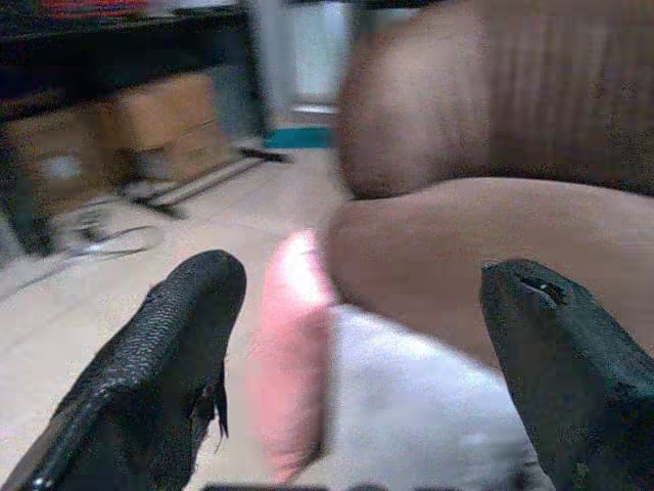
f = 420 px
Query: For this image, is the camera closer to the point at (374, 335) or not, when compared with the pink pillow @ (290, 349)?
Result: yes
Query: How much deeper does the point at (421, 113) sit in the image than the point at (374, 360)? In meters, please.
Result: Just about 0.315 m.
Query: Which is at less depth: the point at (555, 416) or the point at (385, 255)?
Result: Should be the point at (555, 416).
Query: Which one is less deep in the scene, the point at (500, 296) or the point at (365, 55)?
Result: The point at (500, 296), I think.
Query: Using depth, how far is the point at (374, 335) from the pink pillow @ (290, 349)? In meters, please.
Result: The distance is about 0.183 m.
